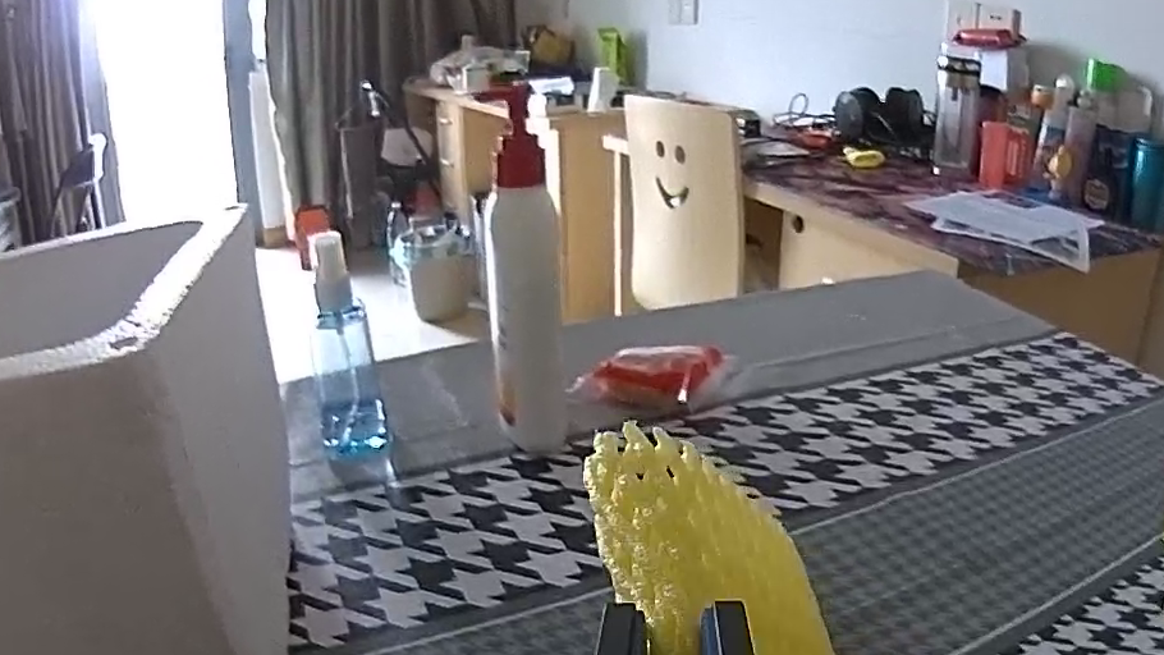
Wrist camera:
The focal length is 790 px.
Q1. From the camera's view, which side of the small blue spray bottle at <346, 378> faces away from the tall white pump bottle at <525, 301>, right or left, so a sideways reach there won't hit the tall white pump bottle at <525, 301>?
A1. Left.

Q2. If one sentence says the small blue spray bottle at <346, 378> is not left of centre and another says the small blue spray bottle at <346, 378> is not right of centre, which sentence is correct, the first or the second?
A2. The second.

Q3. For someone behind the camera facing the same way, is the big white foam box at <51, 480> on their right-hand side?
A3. No.

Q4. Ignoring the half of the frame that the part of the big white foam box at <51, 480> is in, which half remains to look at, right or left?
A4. Right.

